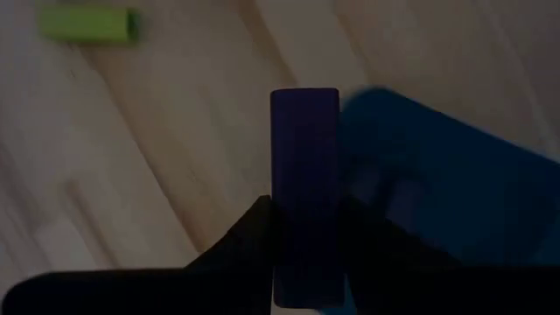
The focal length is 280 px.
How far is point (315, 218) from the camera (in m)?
0.095
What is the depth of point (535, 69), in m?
0.189
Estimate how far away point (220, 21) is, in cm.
21.2
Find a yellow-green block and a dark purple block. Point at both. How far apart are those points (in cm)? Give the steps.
Yellow-green block: pixel (71, 23), depth ≈ 21.2 cm
Dark purple block: pixel (304, 108), depth ≈ 9.5 cm
Offset in the image plane ≈ 18.8 cm
Depth offset = 21.2 - 9.5 = 11.7 cm
Straight-line distance = sqrt(offset in the image plane^2 + depth offset^2) = sqrt(18.8^2 + 11.7^2) = 22.1 cm
